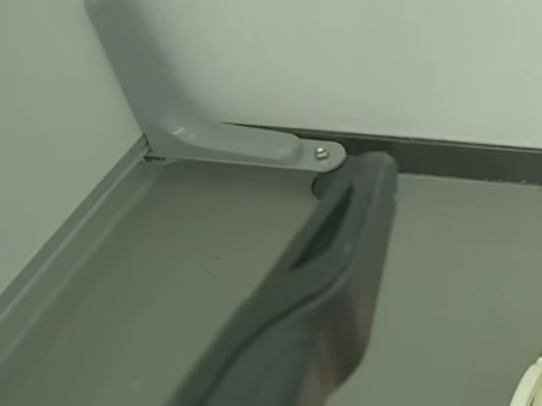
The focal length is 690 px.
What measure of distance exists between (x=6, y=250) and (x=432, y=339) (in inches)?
14.15

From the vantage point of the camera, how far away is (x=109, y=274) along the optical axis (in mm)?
768

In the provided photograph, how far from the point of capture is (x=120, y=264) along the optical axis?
773 millimetres

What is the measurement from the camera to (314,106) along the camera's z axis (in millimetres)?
757

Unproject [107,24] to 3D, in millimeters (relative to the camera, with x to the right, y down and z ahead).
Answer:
(-143, -167, 711)

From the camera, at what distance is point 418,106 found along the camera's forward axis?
0.703 m

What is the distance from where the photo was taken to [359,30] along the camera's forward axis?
2.191ft

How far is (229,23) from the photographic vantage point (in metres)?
0.723

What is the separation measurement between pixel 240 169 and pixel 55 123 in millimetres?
210

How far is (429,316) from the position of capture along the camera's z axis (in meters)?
0.630

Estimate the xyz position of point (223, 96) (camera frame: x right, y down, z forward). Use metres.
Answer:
(-0.046, -0.116, 0.798)

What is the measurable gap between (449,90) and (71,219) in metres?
0.369

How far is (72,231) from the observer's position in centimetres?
72.8

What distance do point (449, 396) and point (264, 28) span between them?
39.5 centimetres

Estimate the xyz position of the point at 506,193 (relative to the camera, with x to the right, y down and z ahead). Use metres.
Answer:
(0.246, -0.007, 0.709)

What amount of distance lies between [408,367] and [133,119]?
383mm

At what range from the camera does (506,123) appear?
2.210 ft
